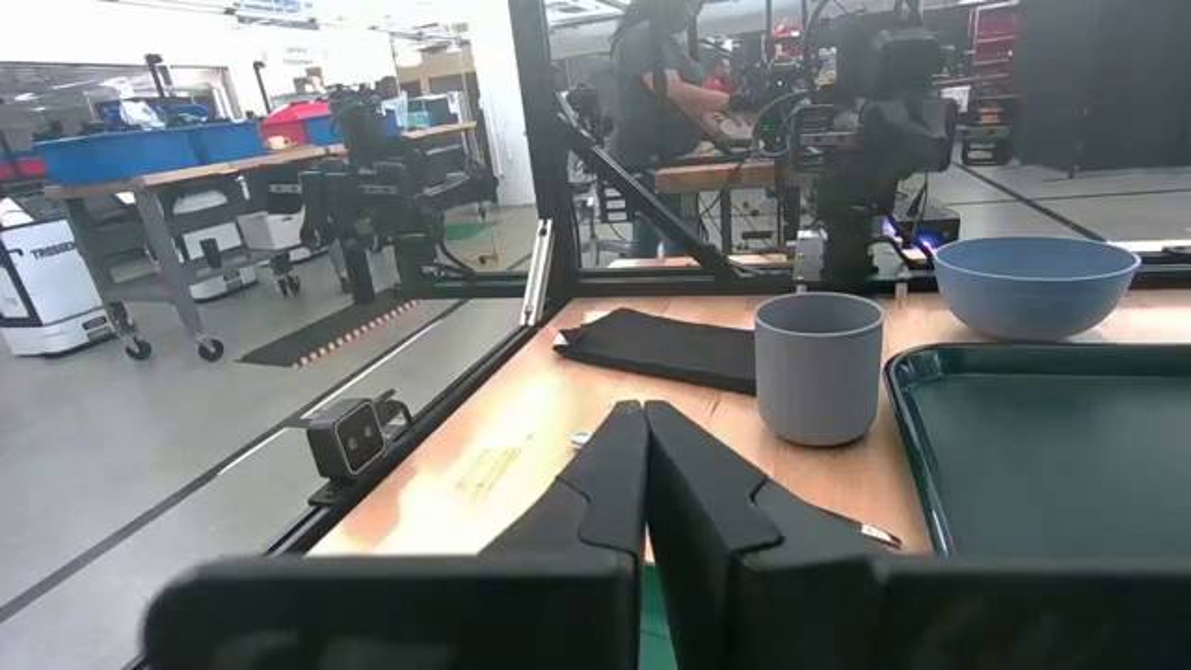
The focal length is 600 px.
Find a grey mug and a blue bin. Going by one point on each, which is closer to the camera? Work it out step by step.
Grey mug: pixel (832, 417), depth: about 40.0 cm
Blue bin: pixel (108, 157), depth: about 224.4 cm
Depths: 40.0 < 224.4
Closer to the camera: grey mug
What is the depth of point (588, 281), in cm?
80.9
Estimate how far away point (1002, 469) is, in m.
0.369
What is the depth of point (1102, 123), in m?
4.083
